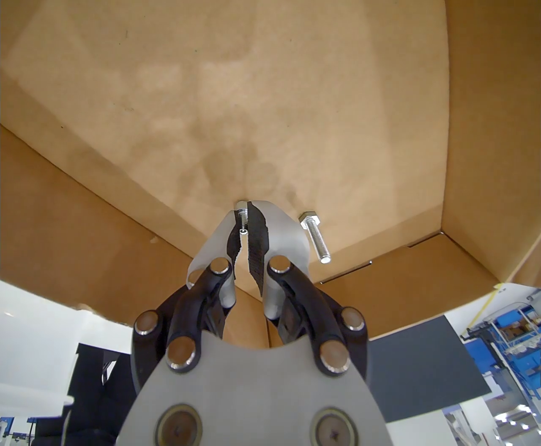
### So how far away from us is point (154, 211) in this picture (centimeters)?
13.3 centimeters

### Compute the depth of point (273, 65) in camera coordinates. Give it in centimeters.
8.8 centimeters

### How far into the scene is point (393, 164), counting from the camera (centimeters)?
13.1 centimeters

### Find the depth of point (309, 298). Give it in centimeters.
7.4 centimeters

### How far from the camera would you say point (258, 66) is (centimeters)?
8.8 centimeters

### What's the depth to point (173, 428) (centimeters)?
4.3 centimeters

